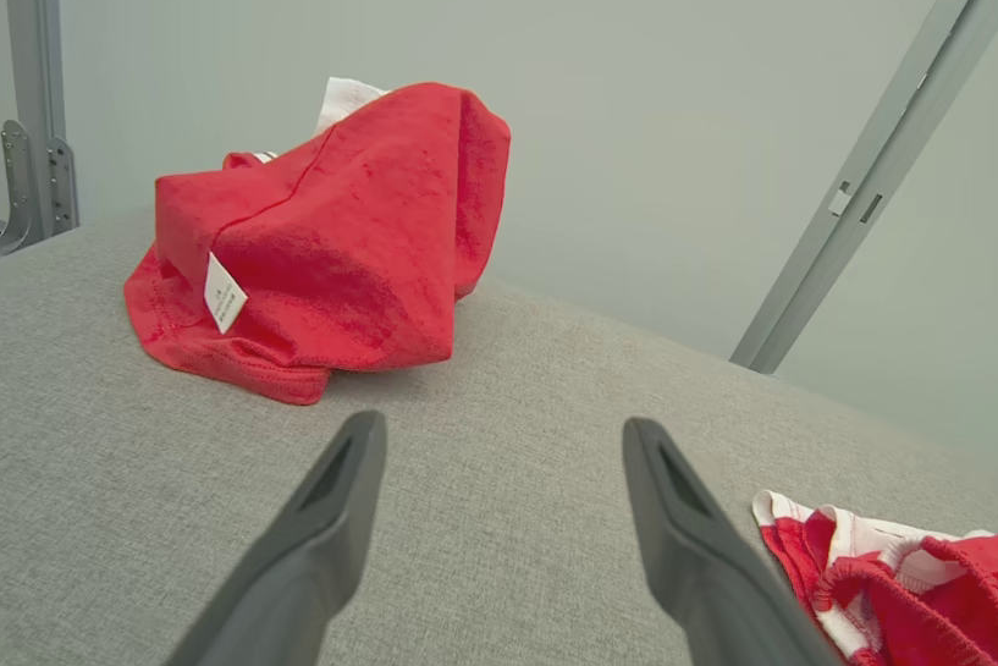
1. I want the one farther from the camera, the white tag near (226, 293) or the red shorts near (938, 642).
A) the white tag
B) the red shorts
A)
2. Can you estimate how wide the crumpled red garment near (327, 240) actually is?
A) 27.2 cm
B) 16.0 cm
B)
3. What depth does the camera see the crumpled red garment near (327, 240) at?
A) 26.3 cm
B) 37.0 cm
A)
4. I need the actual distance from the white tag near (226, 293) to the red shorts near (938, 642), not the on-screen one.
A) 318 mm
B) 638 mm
A)
